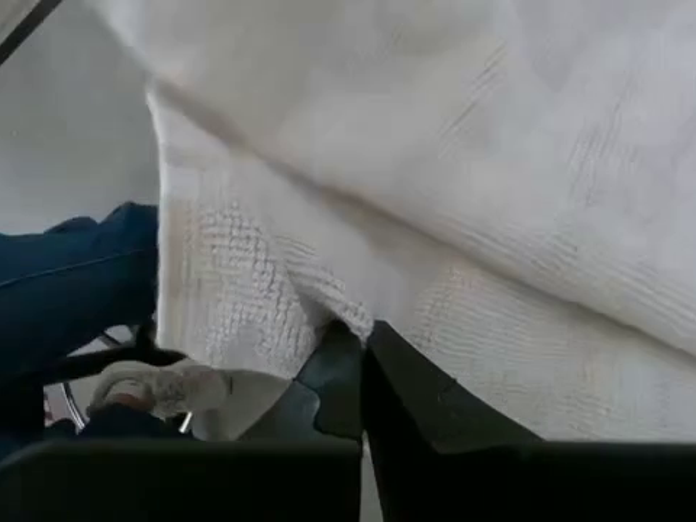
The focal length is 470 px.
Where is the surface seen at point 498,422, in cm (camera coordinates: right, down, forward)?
(1.9, 2.1, 6.2)

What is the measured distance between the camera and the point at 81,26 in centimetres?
136.9

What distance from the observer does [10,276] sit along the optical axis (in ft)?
1.836

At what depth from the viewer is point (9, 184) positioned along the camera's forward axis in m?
1.549

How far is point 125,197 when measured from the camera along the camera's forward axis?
129.0 centimetres

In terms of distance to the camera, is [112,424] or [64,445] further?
[112,424]

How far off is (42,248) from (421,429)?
68.5 centimetres

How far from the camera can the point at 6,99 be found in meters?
1.553

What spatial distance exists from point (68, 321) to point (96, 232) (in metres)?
0.131

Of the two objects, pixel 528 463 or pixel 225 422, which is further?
pixel 225 422

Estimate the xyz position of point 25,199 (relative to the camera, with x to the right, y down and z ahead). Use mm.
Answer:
(-1090, -208, 1507)

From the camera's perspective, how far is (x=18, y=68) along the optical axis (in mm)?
1521

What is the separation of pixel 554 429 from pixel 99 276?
62.9 centimetres

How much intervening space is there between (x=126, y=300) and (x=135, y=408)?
24.9 centimetres

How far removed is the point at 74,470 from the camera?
32 millimetres

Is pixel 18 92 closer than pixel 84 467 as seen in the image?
No

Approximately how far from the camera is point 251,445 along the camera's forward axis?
3.4 centimetres
